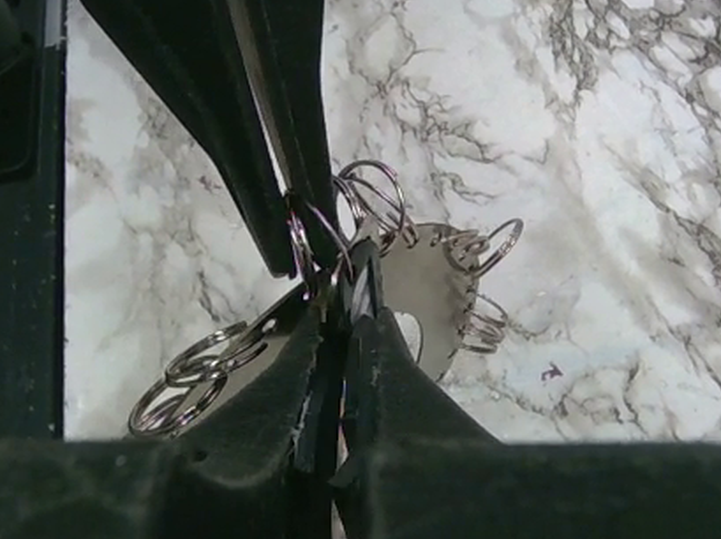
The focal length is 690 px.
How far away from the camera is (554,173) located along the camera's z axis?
1.159 ft

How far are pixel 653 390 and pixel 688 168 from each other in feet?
0.42

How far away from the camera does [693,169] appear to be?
0.35m

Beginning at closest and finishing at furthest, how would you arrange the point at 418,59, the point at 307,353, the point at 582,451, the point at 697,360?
1. the point at 582,451
2. the point at 307,353
3. the point at 697,360
4. the point at 418,59

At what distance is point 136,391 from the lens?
1.012ft

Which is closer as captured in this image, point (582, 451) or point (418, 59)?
point (582, 451)

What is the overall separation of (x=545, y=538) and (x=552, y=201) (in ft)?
1.07

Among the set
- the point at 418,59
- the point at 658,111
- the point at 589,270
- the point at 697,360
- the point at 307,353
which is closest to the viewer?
the point at 307,353

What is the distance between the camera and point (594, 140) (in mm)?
363

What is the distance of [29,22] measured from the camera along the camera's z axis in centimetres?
44.1

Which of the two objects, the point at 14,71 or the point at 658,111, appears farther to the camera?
the point at 14,71

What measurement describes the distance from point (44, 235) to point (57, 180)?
37 millimetres

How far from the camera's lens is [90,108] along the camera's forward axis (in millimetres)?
405

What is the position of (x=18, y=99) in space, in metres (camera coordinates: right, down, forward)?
(-0.199, -0.099, 0.403)

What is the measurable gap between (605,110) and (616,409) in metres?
0.17

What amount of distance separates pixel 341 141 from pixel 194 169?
0.08 metres

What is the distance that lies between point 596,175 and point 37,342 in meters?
0.28

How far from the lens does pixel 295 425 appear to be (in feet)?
0.29

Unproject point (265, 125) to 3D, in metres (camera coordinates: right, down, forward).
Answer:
(-0.017, -0.026, 0.124)

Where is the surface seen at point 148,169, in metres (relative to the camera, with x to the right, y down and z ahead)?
(-0.114, -0.054, 0.376)

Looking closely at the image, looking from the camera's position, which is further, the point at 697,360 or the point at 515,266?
the point at 515,266

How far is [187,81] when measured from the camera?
0.11 metres

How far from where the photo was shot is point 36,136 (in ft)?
1.28
